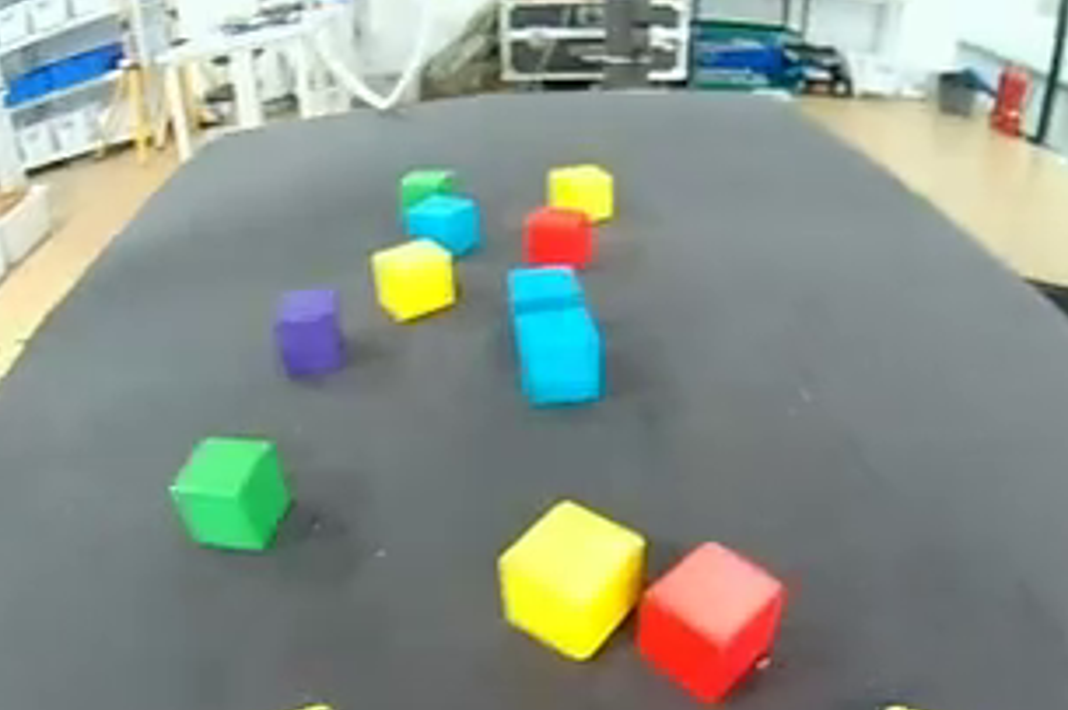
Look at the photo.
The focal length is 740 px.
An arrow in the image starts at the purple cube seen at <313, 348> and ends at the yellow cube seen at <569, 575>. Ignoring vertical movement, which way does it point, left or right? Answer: right
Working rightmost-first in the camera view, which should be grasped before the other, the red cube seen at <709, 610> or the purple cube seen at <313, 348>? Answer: the red cube
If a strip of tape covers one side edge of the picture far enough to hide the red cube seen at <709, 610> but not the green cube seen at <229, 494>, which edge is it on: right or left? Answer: right
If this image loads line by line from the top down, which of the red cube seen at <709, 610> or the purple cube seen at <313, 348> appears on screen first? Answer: the purple cube
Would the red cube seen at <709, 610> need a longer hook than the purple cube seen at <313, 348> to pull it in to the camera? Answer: no
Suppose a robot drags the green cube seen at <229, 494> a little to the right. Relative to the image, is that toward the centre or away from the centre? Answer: toward the centre
